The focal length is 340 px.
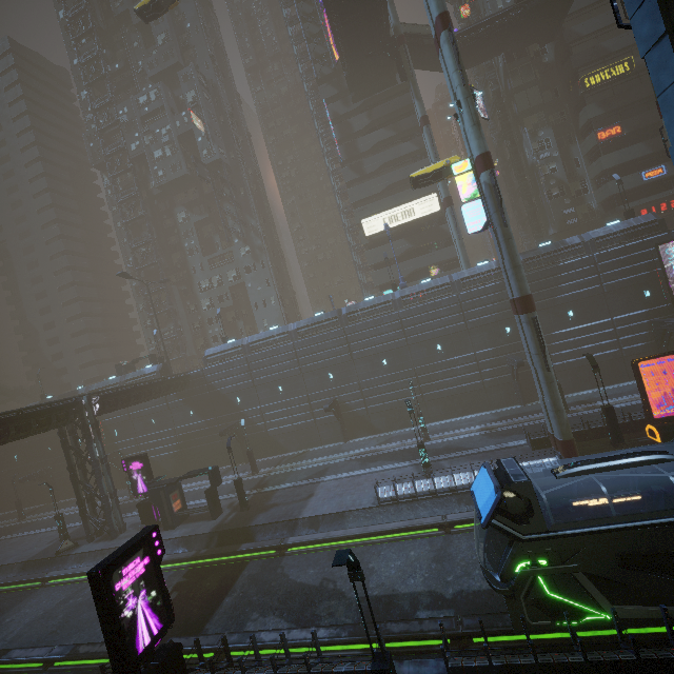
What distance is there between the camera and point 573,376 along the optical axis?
31453 mm

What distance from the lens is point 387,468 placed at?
1043 inches

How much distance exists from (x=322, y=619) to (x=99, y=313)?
70.3 metres

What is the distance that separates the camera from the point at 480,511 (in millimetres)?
11344

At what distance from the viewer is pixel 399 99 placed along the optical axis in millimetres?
44688

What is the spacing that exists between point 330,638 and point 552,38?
2309 inches

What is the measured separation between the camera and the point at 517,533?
10352 mm

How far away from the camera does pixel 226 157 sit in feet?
174

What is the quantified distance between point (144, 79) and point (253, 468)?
214 feet

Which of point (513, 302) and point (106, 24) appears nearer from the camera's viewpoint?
point (513, 302)

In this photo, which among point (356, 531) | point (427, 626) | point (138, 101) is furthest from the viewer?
point (138, 101)

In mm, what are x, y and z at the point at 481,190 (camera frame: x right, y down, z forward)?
(9346, -9482, 21750)

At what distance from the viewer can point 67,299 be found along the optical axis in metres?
62.2

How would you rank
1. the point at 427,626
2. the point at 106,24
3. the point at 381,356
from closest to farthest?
the point at 427,626, the point at 381,356, the point at 106,24

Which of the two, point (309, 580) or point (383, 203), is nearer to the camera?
point (309, 580)

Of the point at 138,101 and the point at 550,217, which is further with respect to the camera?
the point at 138,101

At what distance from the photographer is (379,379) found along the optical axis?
116ft

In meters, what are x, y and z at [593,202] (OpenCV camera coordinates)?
(31.27, -16.37, 41.09)

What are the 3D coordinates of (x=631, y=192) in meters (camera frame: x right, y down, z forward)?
(33.11, -16.29, 37.91)

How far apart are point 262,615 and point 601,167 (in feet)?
170

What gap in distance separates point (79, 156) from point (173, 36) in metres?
34.1

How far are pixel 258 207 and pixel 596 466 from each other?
59626 mm

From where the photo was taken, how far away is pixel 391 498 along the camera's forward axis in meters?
21.2
